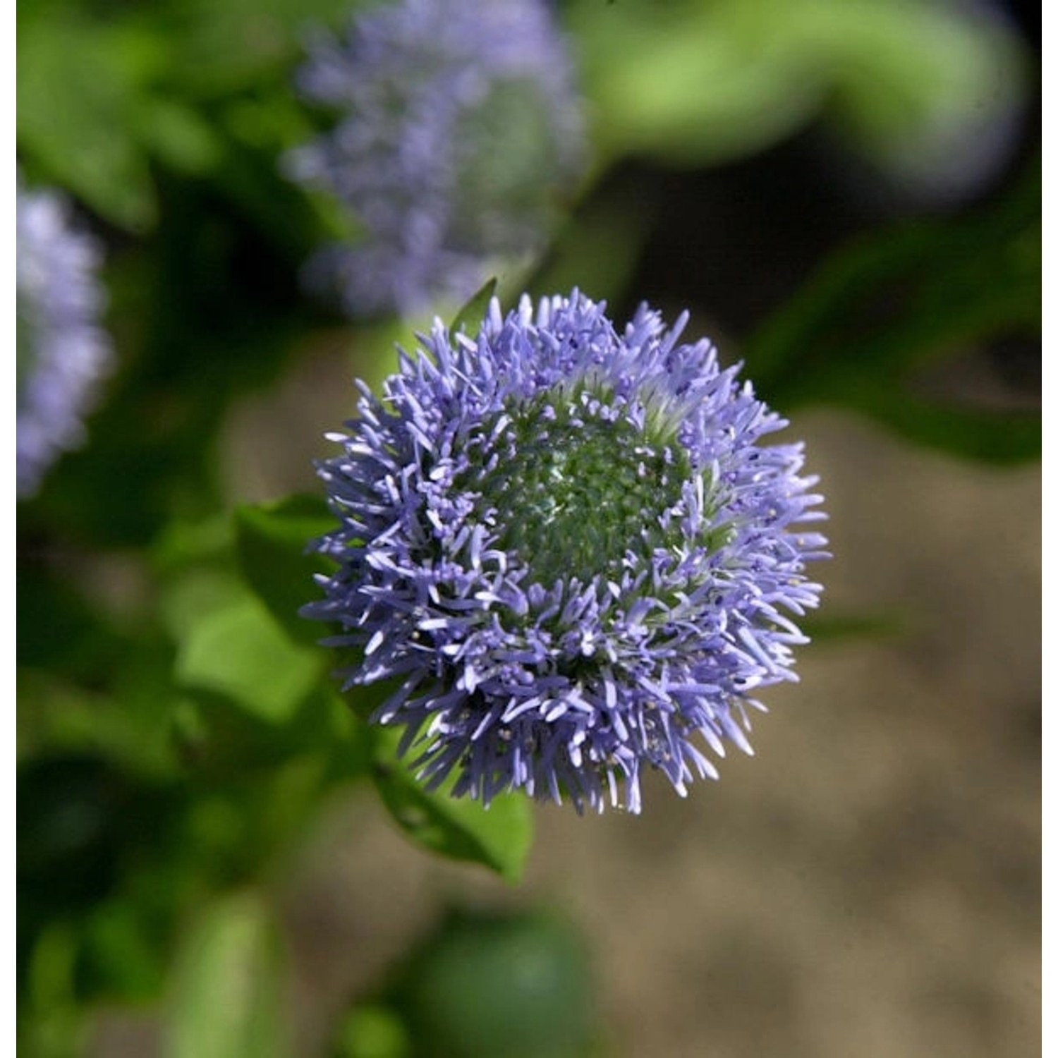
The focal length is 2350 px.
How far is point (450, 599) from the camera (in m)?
0.097
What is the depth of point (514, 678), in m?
0.096
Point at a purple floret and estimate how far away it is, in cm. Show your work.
Position in the image: (567, 554)
Edge pixels: (491, 304), (639, 807)
Span in the image = sqrt((639 - 491)**2 + (807 - 304)**2) = 524 px
Real span ~ 2.2 cm
Depth = focal length * real span / span in the image = 2350 * 2.2 / 524 = 9.9 cm
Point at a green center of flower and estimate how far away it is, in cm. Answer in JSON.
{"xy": [584, 489], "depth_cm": 10.0}
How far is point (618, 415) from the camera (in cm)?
10.0
